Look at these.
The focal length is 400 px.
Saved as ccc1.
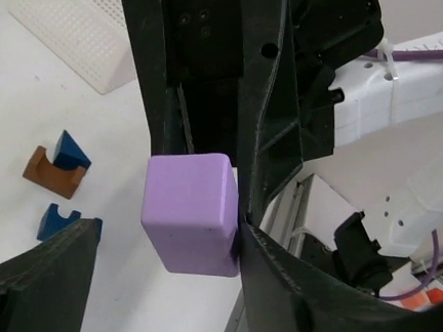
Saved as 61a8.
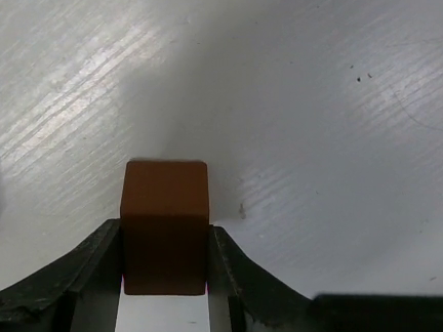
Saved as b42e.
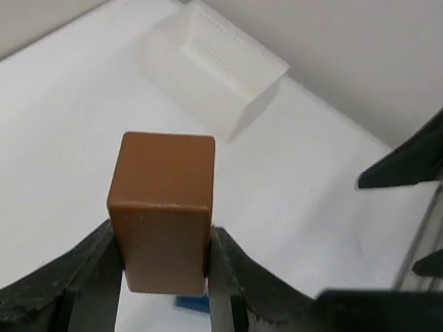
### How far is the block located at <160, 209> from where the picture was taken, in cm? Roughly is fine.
11 cm

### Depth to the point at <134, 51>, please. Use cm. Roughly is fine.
73 cm

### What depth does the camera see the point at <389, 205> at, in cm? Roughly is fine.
70 cm

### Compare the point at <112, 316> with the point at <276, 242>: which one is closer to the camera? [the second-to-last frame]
the point at <112, 316>

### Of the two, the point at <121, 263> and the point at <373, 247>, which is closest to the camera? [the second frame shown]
the point at <121, 263>

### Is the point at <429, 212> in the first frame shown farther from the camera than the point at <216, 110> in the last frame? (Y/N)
N

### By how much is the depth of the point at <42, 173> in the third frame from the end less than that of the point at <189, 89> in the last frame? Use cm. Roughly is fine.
21 cm

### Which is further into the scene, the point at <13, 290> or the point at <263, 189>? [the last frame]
the point at <263, 189>

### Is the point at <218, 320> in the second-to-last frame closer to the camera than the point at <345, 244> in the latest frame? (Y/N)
Y

